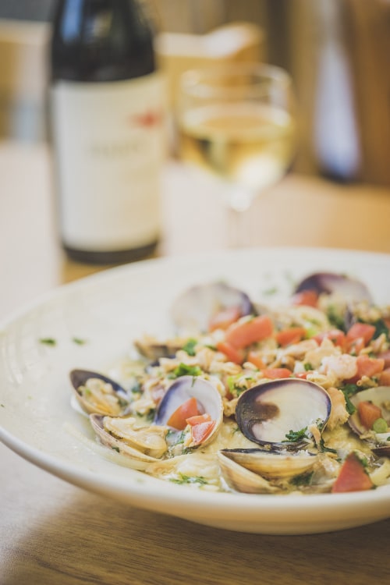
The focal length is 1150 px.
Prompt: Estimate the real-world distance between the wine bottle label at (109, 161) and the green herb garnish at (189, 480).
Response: Looks like 11.6 inches.

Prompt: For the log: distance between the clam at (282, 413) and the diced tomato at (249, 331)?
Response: Somewhere around 2.9 inches.

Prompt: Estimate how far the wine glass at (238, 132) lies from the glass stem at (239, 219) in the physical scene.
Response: Straight line: 3.4 inches.

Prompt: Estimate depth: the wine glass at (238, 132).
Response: 29.7 inches.

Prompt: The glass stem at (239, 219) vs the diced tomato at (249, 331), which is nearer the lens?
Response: It's the diced tomato.

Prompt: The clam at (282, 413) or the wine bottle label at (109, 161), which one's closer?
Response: That's the clam.

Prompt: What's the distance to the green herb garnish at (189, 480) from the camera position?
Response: 19.2 inches from the camera.

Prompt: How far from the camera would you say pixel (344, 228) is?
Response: 32.7 inches from the camera.

